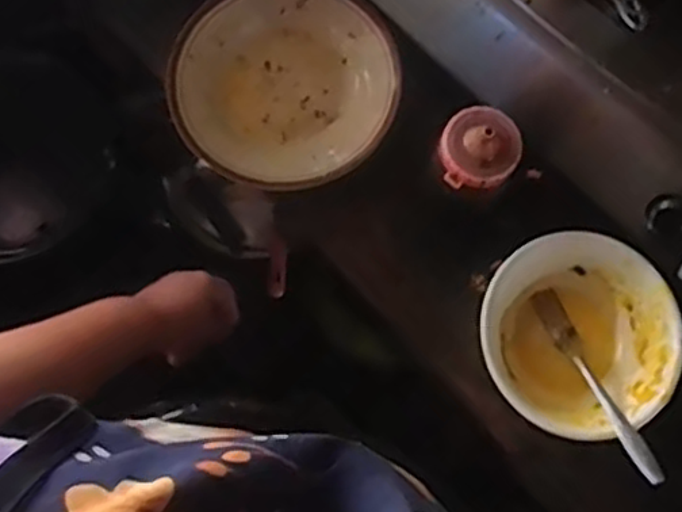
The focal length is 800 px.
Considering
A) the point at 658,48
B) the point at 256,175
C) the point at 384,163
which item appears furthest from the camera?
the point at 384,163

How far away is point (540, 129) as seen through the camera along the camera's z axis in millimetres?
715

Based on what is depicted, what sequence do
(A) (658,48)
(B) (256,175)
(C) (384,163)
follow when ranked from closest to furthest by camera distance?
(A) (658,48)
(B) (256,175)
(C) (384,163)

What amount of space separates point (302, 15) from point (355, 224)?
560 mm

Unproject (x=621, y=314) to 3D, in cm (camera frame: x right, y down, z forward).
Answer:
(24.1, 4.7, 68.7)

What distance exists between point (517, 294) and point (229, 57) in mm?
349

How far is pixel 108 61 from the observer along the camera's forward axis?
48.50 inches

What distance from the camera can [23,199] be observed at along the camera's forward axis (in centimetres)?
129.9

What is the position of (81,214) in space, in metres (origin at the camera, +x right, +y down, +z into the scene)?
(-0.423, -0.074, 1.323)

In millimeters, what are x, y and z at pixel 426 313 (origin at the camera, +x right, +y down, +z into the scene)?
(139, 86, 1294)

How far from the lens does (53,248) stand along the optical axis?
4.356 ft

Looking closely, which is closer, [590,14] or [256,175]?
[590,14]

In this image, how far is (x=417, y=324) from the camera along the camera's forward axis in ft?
4.274

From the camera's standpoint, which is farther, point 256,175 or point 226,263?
point 226,263

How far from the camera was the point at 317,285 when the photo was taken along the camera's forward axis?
4.287 feet

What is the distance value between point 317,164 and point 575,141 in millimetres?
233

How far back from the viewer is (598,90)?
2.135 feet

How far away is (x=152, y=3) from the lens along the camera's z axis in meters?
1.190

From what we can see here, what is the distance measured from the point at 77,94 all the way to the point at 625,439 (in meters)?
0.972

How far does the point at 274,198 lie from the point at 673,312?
2.449ft

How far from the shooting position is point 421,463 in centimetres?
127.2

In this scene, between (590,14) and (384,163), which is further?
(384,163)

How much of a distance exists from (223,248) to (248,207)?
0.255 ft
